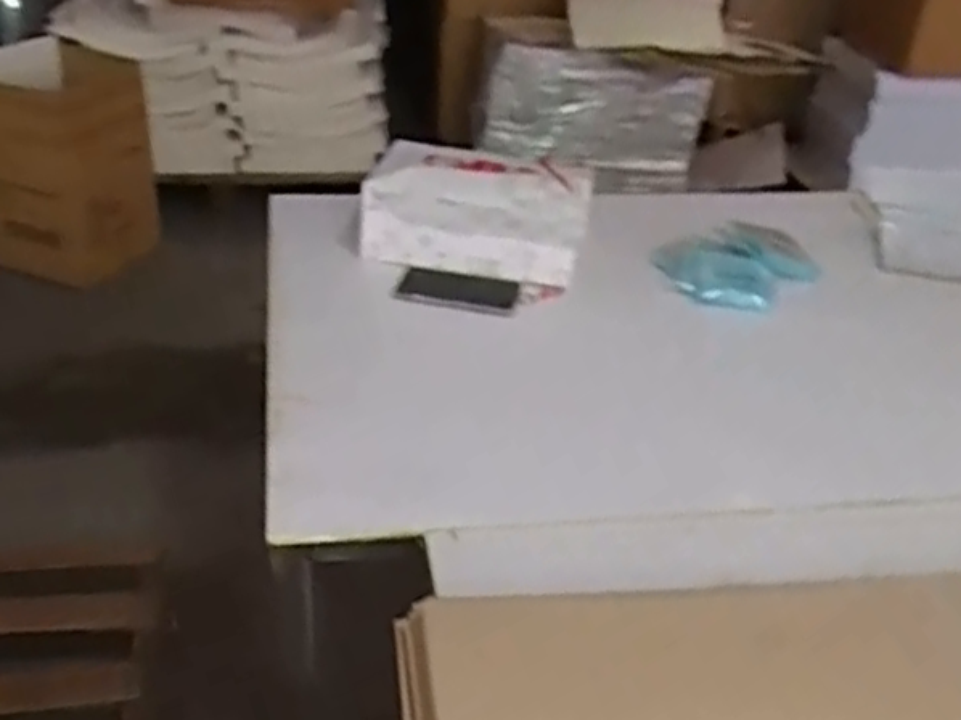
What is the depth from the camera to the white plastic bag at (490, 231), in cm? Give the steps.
Edges: (361, 202), (583, 237)
Physical size parallel to the image plane ≈ 31.9 cm
Size in the image = √((583 − 361)² + (237 − 202)²) = 225 px
Focal length ≈ 1020 px
Distance from the camera = focal length × physical size / size in the image = 1020 × 31.9 / 225 = 144.6 cm
